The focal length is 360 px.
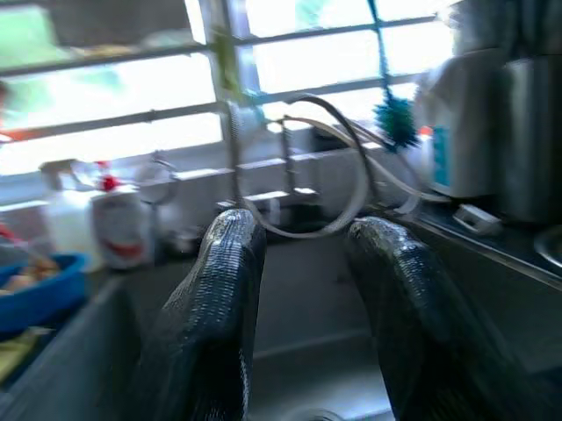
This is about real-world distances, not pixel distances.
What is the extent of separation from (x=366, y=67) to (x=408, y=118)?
0.722ft

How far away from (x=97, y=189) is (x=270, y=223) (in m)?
0.299

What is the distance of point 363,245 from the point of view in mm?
94

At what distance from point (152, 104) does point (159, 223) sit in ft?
0.724

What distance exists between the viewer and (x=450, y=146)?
0.585 m

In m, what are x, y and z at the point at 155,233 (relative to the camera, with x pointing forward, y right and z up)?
(0.631, -0.225, -0.039)

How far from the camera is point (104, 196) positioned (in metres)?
0.584

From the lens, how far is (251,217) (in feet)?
0.314

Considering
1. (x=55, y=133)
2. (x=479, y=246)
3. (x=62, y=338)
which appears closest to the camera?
(x=62, y=338)

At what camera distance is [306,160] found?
680mm

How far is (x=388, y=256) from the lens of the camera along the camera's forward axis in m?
0.076

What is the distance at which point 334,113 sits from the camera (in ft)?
1.839

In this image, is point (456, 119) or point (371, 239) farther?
point (456, 119)

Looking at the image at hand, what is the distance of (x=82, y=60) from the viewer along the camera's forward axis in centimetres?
61.9

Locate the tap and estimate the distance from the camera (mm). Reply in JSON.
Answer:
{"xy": [290, 174], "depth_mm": 640}

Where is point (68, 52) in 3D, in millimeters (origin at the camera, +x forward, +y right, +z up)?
(613, -374, 280)

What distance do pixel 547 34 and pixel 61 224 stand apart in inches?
31.37

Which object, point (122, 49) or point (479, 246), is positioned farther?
point (122, 49)
